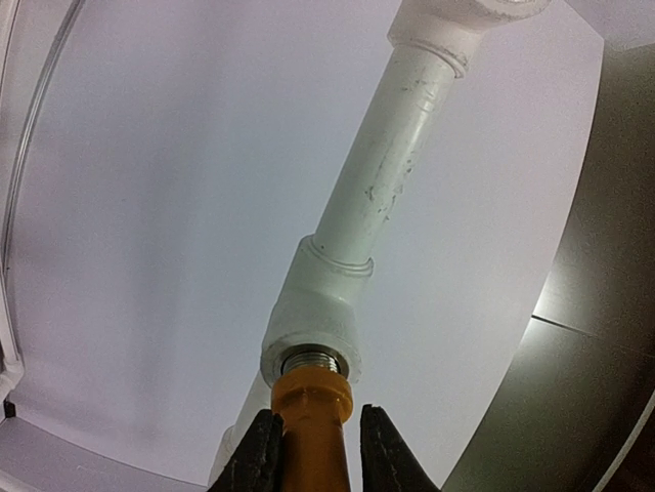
(1) Tell me the distance from the viewpoint to the yellow-orange faucet near (313, 395).
Solution: 3.9 in
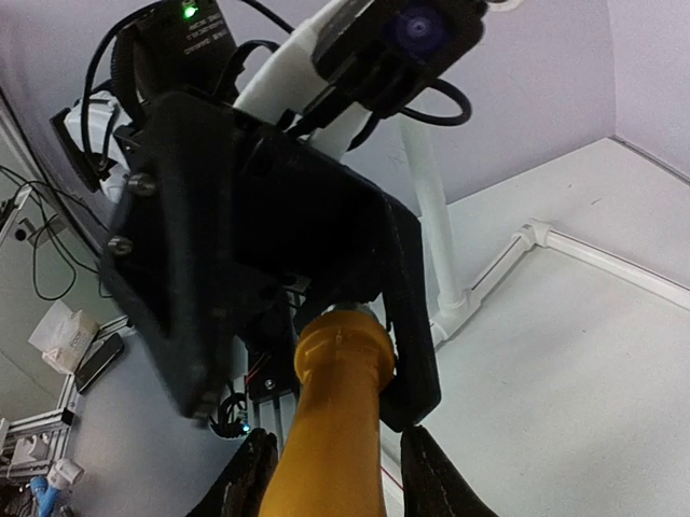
(2) Tell me the distance from the viewpoint to the white upright pipe near (432, 205).
Solution: 13.6 in
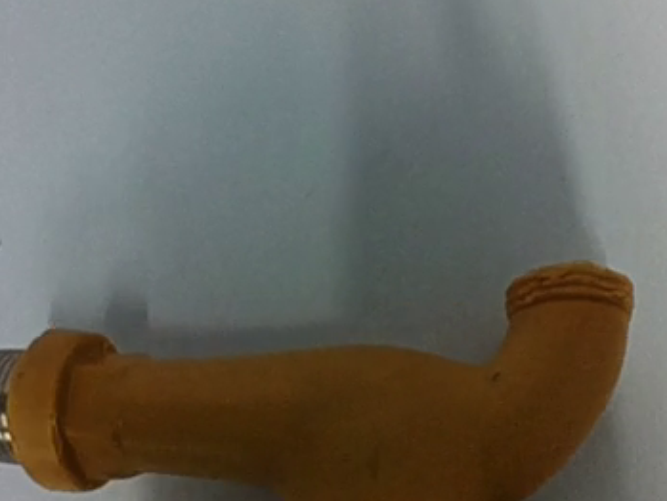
(3) Tell me the distance from the viewpoint to the spot at pixel (417, 197).
Solution: 5.0 in
